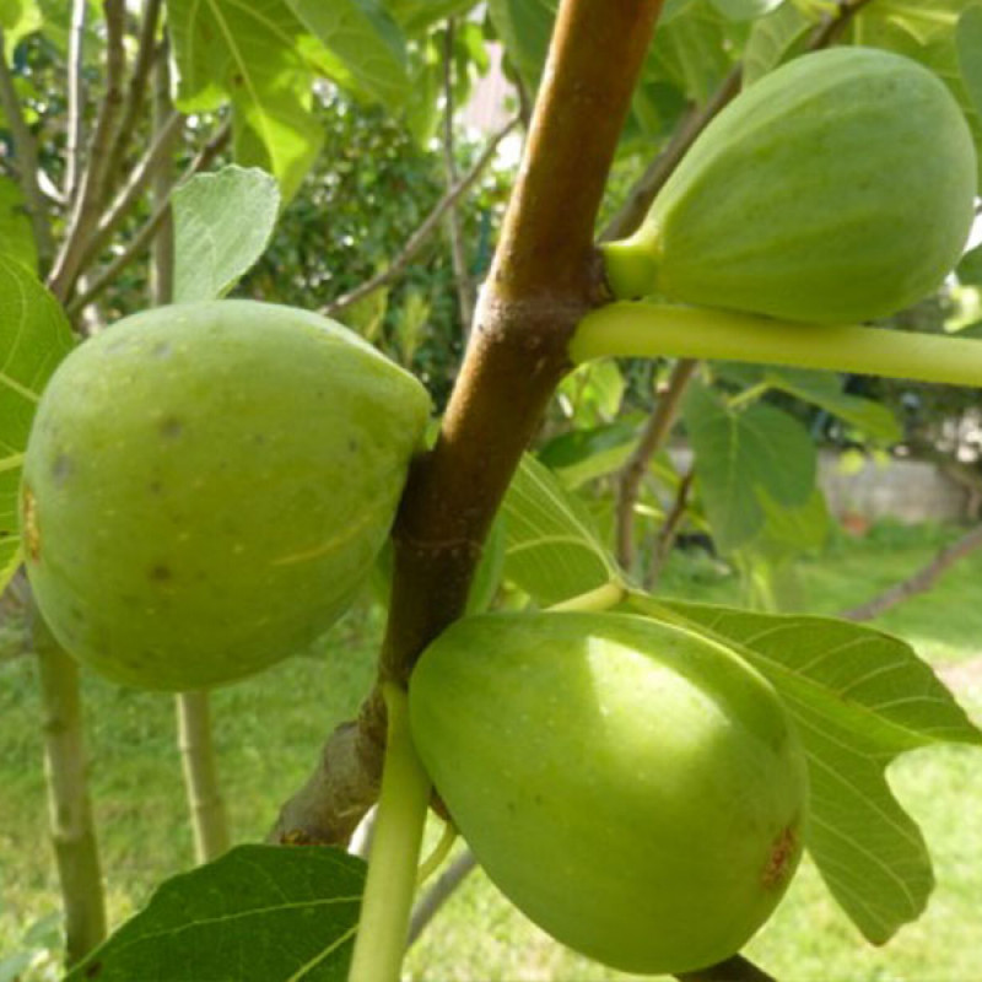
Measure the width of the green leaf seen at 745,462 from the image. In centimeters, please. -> 8.2
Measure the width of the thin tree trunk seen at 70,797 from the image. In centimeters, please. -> 1.8
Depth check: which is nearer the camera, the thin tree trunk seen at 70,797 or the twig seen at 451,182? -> thin tree trunk
